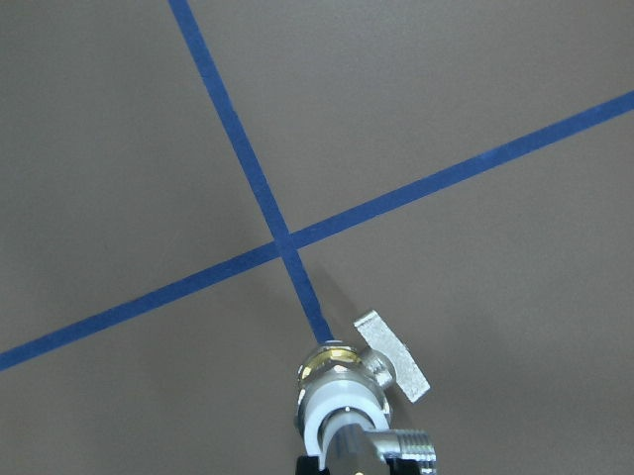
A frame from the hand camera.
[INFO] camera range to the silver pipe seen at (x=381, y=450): 152 mm.
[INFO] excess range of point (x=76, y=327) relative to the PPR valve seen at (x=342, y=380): 72 mm.
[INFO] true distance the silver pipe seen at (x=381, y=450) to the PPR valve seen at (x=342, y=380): 53 mm.
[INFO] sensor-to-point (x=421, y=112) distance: 262 mm.
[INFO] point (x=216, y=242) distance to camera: 270 mm.
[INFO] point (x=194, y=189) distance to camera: 269 mm.
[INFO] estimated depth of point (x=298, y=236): 268 mm.
